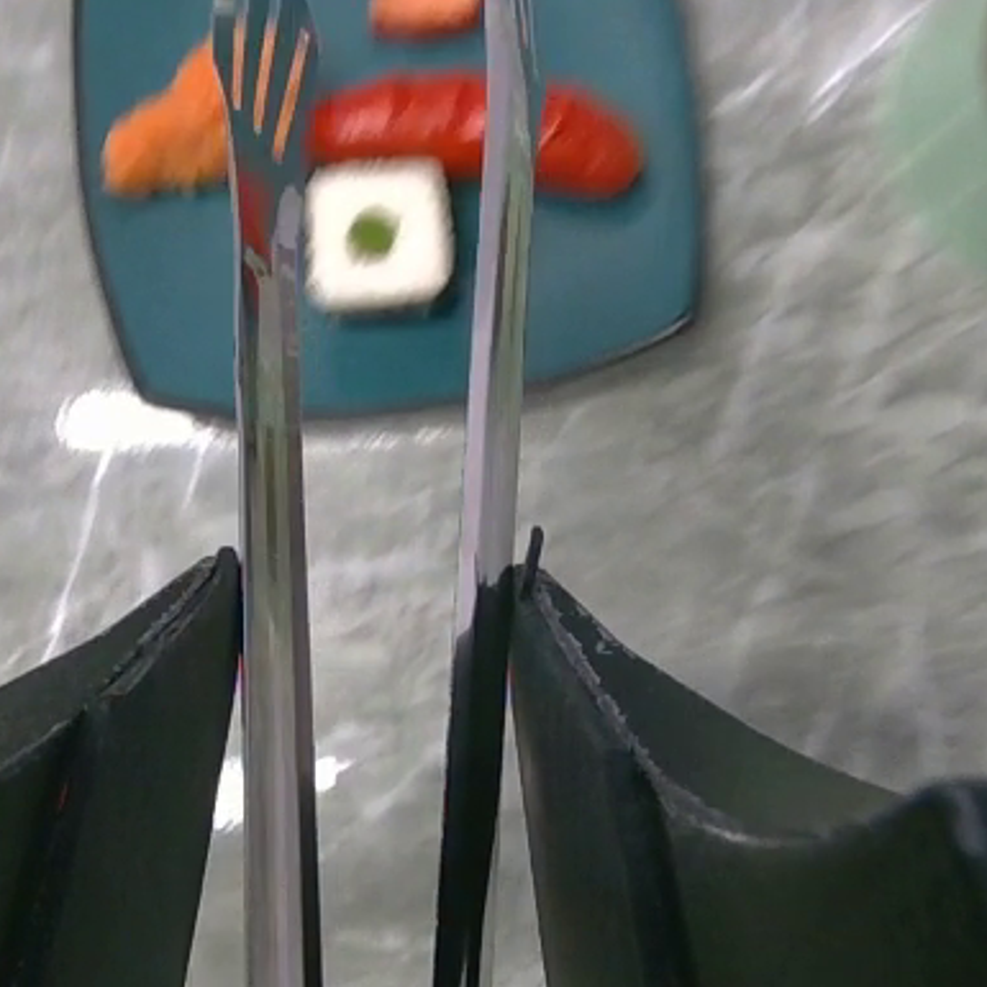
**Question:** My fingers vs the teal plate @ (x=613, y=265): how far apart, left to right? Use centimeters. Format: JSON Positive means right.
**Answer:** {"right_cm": 6.2}

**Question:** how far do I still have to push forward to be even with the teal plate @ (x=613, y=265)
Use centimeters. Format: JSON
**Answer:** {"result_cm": 15.0}

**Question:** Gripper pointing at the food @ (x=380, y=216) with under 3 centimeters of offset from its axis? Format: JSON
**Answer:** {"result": false}

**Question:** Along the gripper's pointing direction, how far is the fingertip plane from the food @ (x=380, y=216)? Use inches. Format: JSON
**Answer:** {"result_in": 6.1}

